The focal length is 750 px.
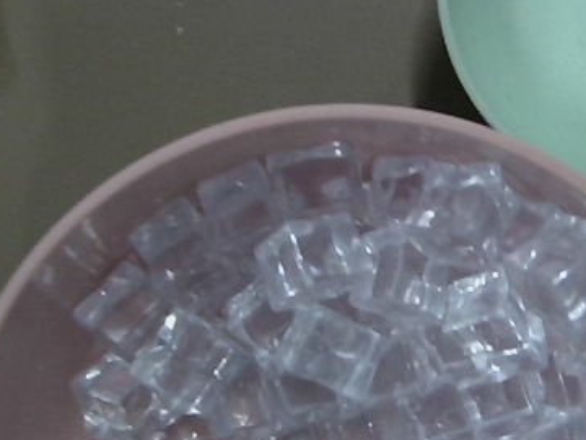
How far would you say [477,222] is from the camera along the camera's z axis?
207mm

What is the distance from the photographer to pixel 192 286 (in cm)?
23.0

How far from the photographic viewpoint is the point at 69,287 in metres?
0.212

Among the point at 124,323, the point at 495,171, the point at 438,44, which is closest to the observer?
the point at 495,171

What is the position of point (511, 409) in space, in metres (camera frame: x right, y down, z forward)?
(0.065, 0.056, 0.220)

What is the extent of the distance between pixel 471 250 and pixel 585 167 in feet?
0.182

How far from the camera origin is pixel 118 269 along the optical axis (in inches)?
8.81

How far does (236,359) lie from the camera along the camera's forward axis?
23.6 centimetres

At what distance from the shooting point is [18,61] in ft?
0.957

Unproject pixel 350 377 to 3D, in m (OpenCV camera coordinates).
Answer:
(0.017, 0.047, 0.226)

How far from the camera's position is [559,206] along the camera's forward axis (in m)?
0.194

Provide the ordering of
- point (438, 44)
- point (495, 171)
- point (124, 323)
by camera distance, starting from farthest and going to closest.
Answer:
point (438, 44)
point (124, 323)
point (495, 171)

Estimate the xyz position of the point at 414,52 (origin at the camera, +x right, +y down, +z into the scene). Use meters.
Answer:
(0.045, -0.062, 0.275)

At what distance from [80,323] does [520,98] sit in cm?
15.7

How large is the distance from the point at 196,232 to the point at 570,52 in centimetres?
15.0

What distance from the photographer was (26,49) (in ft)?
0.954

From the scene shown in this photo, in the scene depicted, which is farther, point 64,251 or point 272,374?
point 272,374

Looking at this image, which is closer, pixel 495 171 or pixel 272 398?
pixel 495 171

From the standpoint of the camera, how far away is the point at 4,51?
292 mm

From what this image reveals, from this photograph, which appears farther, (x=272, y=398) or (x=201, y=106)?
(x=201, y=106)

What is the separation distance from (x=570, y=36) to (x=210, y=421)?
0.182 meters

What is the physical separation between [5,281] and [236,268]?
4.59 inches

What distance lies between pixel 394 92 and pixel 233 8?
68 mm
